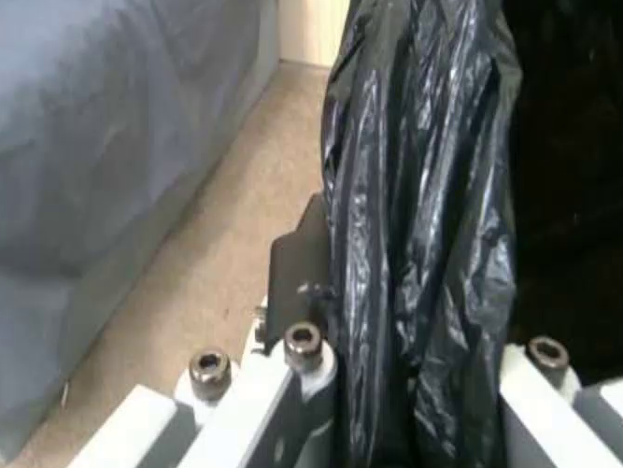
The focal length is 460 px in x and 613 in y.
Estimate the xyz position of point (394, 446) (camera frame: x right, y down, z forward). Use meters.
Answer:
(0.018, 0.035, 0.103)

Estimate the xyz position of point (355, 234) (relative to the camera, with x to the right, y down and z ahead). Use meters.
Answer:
(0.010, 0.000, 0.108)

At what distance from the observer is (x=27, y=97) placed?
1.257ft

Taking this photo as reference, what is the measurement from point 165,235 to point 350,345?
60.8 centimetres

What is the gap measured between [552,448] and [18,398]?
42.4 cm

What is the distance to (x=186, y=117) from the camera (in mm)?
588

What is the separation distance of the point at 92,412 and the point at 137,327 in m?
0.098

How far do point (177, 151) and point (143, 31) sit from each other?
0.397ft

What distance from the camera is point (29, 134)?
38.1 cm

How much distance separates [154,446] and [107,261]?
0.473 meters

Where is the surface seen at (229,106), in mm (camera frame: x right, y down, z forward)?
(-130, -151, 720)

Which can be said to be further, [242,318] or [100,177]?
[242,318]

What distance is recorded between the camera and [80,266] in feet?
1.503

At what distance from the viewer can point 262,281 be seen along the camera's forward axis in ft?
2.054

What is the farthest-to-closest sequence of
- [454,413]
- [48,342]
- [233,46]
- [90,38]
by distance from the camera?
[233,46]
[90,38]
[48,342]
[454,413]

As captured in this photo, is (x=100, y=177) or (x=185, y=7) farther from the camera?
(x=185, y=7)

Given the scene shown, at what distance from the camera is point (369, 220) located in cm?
10.6

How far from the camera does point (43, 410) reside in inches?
19.89

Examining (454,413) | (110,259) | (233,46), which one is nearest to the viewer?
(454,413)

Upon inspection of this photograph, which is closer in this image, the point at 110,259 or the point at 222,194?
the point at 110,259

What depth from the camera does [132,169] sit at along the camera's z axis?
0.506m

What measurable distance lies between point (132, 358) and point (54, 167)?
0.219 meters

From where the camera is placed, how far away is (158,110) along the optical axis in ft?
1.752
